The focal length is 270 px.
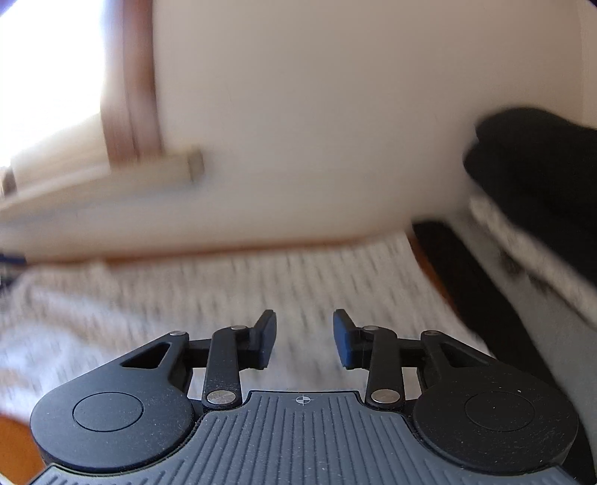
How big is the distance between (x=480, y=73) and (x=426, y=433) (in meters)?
0.334

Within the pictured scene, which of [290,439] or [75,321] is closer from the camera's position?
[290,439]

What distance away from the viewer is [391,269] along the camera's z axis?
0.809 ft

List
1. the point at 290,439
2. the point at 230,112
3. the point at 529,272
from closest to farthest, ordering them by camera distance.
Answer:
1. the point at 290,439
2. the point at 529,272
3. the point at 230,112

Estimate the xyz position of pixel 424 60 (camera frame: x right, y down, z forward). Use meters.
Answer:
(0.122, -0.193, 0.211)

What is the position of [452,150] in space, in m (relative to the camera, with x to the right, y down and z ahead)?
(0.167, -0.114, 0.263)

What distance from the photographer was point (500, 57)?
0.196 m

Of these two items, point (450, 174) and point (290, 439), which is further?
point (450, 174)

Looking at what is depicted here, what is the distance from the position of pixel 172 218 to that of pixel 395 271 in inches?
9.62

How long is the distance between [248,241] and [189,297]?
106mm

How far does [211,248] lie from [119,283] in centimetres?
10.9

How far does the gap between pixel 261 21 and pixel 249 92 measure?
7.5cm

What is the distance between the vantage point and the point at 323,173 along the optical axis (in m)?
0.275

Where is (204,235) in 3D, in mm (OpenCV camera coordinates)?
(-112, -21, 303)

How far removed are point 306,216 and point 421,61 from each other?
0.210m

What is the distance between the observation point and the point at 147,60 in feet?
0.629

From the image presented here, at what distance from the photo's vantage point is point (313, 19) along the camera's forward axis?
0.190 metres

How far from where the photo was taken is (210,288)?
0.234 meters

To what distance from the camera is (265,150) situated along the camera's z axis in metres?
0.259

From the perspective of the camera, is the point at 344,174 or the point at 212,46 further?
the point at 344,174

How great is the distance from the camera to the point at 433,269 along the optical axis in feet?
0.788

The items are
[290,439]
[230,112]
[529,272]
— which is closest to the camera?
[290,439]

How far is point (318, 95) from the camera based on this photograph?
232 mm
